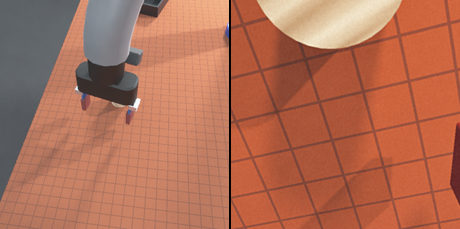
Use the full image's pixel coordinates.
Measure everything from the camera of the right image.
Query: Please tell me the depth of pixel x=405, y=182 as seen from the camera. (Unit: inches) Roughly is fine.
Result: Around 6 inches.
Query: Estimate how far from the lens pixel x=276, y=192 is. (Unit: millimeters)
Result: 147 millimeters or so.
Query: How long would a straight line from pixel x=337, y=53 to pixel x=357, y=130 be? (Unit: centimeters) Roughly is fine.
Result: Looks like 3 centimeters.
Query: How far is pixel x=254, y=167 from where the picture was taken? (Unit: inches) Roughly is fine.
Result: Roughly 6 inches from the viewpoint.
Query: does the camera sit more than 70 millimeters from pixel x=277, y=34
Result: Yes.
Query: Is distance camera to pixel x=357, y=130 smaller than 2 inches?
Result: No.
